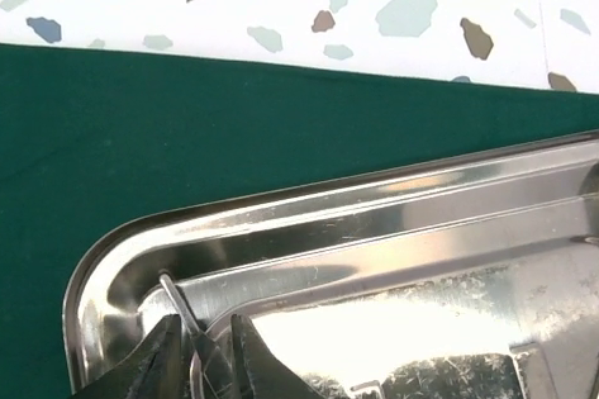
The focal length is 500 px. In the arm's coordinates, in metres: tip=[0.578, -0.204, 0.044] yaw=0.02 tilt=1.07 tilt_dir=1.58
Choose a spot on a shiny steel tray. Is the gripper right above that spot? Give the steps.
Shiny steel tray: pixel (450, 289)
Where the gripper would land: (208, 328)
Gap right in the image ≈ 0.086 m
Gap up in the image ≈ 0.013 m
Image right, in the arm's axes = (cos(yaw), sin(yaw)) = (cos(0.02), sin(0.02)) = (1.000, 0.020)
Image up, in the arm's axes = (-sin(yaw), cos(yaw)) = (-0.020, 1.000)
Move = gap right * image right + gap up * image up = 0.086 * (1.000, 0.020) + 0.013 * (-0.020, 1.000) = (0.086, 0.015) m
Target = tip + move = (0.578, -0.204) + (0.086, 0.015) = (0.664, -0.189) m
Length of the move = sqrt(0.086^2 + 0.015^2) = 0.087 m
Lined up (within 0.02 m)? 0.087 >= 0.02, so no
